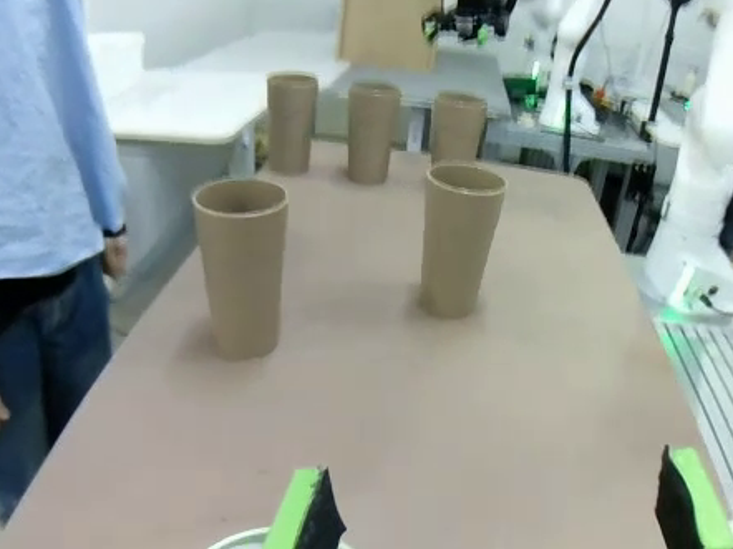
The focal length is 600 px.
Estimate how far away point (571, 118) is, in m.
2.125
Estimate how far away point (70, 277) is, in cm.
72.1
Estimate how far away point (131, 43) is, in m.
1.400
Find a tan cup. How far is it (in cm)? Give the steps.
Position in the image: (244, 324)
Opposite edges: (237, 180), (257, 356)
Size in pixels = √((257 − 237)² + (356 − 180)²) = 177 px
Physical size ≈ 17.6 cm
Distance from the camera = focal length × physical size / size in pixels = 600 × 17.6 / 177 = 59.7 cm
